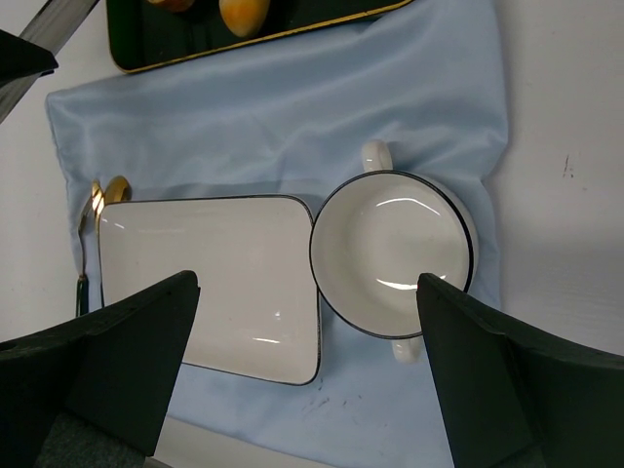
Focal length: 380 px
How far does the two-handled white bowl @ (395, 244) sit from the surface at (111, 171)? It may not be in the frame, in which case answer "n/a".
~32.2cm

